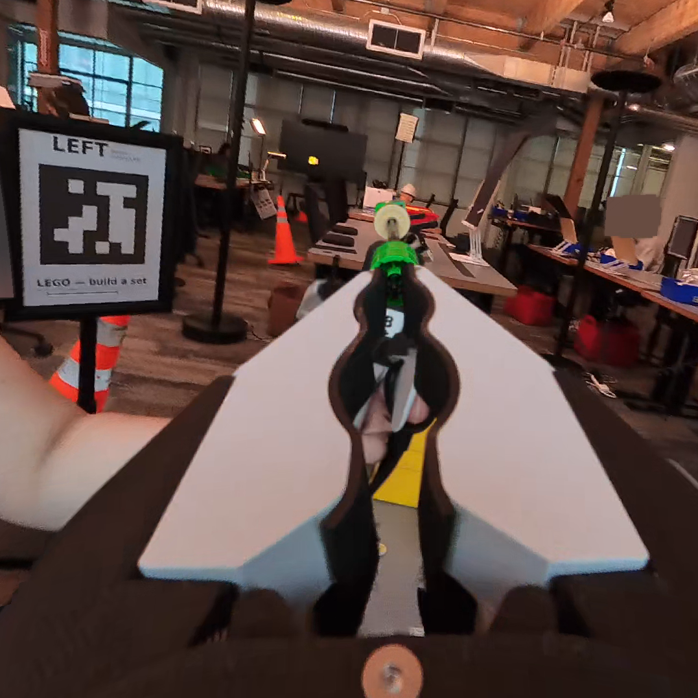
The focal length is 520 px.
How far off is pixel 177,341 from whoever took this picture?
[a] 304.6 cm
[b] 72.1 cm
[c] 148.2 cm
[a]
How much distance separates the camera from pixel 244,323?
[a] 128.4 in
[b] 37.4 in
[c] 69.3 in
[a]
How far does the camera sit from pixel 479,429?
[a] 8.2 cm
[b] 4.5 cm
[a]
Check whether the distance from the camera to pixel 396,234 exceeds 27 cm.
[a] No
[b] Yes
[a]
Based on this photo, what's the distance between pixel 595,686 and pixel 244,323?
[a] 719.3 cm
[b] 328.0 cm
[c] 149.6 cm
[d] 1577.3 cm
[b]
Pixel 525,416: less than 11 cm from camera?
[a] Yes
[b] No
[a]
